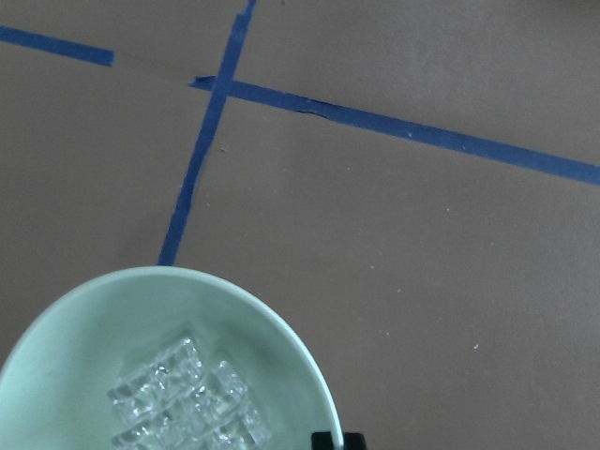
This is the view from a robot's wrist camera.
### Would you say the point at column 567, row 40 sits under 400 mm away from the camera?
1: Yes
2: No
1

### I'd like the distance from the camera to the point at column 547, row 122.
1: 236 mm
2: 402 mm
1

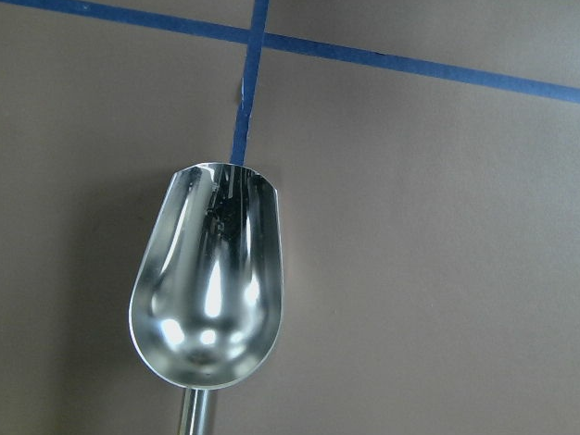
### Would you say the point at column 468, row 416 sits under 200 mm away from the camera?
1: Yes
2: No
2

### I'd like the distance from the camera to the point at column 485, row 341.
1: 162 mm
2: 331 mm
3: 79 mm
4: 39 mm
2

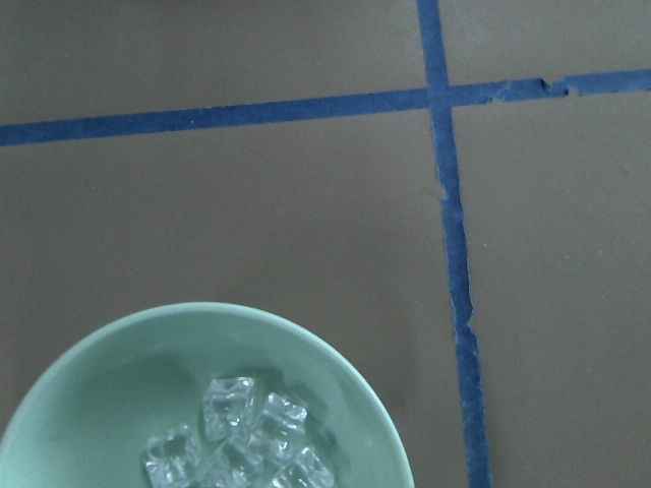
### Would you say the point at column 218, row 44 sits under 500 mm away from the camera?
1: Yes
2: No
1

### I'd like the distance from the camera to the point at column 623, row 203.
1: 209 mm
2: 96 mm
1

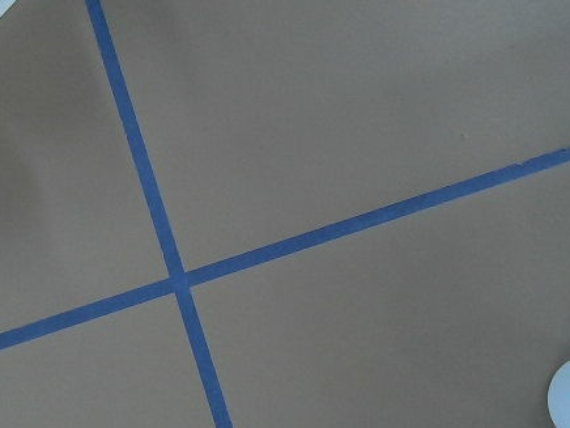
### Would you say the point at column 75, row 309 sits under 700 mm away from the camera?
1: Yes
2: No
1

### I'd like the distance from the camera to the point at column 417, row 17.
1: 421 mm
2: 879 mm
1

